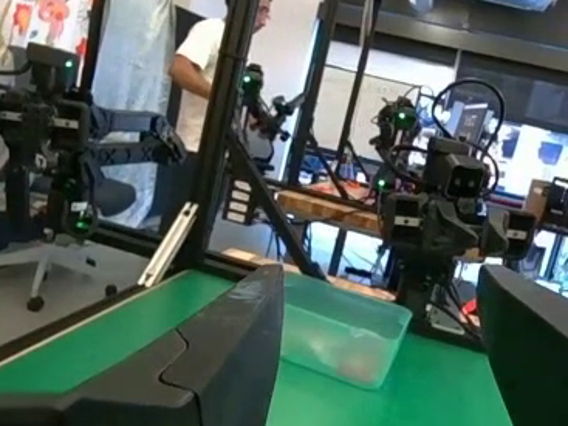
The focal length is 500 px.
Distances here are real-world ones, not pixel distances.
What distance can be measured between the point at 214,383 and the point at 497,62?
4.624 metres

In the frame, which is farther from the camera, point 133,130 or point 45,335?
point 133,130

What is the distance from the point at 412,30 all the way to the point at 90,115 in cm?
403.7

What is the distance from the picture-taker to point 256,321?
0.080 metres

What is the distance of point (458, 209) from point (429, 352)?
0.221m

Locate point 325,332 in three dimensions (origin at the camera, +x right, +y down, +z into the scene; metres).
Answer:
(0.047, 0.130, 0.553)

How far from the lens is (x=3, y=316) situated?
2465mm

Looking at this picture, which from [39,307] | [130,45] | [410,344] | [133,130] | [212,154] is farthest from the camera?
[130,45]

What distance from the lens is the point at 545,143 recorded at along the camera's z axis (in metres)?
4.011

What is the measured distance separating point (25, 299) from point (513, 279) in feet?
9.645

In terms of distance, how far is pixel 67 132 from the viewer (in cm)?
82.2

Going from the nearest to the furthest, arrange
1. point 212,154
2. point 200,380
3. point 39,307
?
point 200,380 < point 212,154 < point 39,307

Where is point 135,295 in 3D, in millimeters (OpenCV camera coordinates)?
(-190, 106, 684)

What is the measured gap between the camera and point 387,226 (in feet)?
1.900

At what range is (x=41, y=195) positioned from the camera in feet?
2.889

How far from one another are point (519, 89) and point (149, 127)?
3.945 m

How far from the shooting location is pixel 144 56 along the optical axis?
3.249m

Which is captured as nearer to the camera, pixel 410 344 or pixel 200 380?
pixel 200 380

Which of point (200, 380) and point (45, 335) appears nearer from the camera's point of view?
point (200, 380)

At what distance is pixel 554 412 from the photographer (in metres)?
0.074

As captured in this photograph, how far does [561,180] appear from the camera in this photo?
3.622 metres

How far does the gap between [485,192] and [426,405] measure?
0.865 feet

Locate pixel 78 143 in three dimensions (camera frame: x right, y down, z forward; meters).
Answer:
(-0.314, -0.108, 0.820)
